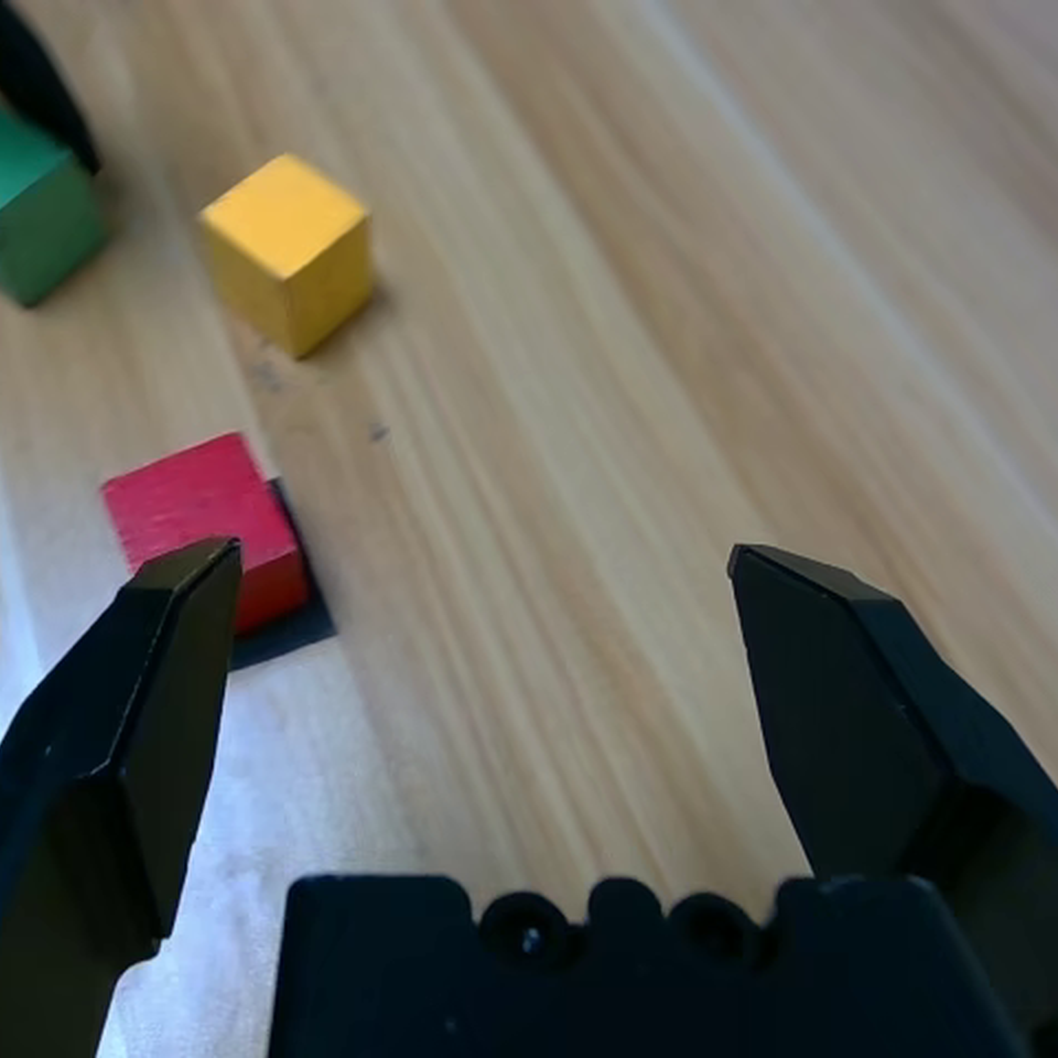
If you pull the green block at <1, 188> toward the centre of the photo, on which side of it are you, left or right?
right

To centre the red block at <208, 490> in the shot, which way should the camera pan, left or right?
left

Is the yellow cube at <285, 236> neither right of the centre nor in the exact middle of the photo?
yes

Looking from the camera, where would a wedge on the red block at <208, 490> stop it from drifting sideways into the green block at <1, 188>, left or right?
left

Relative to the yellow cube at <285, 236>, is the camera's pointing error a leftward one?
no

